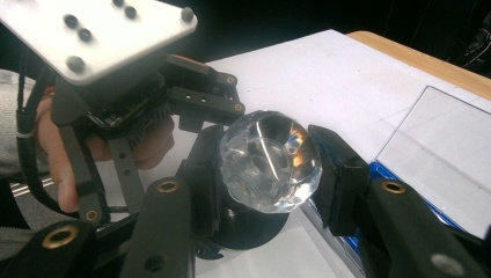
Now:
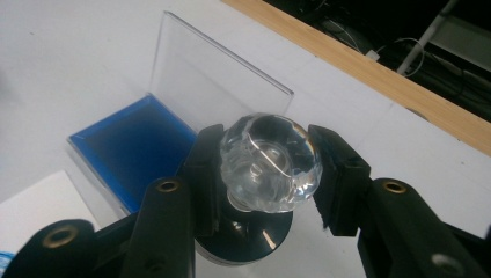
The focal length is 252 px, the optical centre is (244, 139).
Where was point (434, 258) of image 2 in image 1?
on the gripper
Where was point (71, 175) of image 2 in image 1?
[308, 232]
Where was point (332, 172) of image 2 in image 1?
on the gripper
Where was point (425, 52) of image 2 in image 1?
out of view
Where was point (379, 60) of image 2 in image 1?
out of view
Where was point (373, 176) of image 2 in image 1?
out of view
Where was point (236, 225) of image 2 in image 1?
moved
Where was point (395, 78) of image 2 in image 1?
out of view
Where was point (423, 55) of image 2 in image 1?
out of view
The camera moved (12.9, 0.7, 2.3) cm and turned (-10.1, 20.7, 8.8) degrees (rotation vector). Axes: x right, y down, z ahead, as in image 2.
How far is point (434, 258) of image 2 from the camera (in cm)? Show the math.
In image 1: it moves with the camera, so can't triangulate
Estimated depth ≈ 4.8 cm
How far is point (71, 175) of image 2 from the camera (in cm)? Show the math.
In image 1: (308, 232)
Lens distortion: small
Without the rotation = (308, 232) rotated by (10.1, -20.7, -8.8) degrees = (224, 179)
Disparity in x = 224 - 71 = 153 px
Pixels from centre = 224 - 244 = -20 px
Depth = (focal length · move right - pixels from centre · move ahead) / disparity = (252 · 12.9 - (-20) · 2.3) / 153 = (3250.8 - (-46)) / 153 = 3296.8 / 153 = 21.5 cm
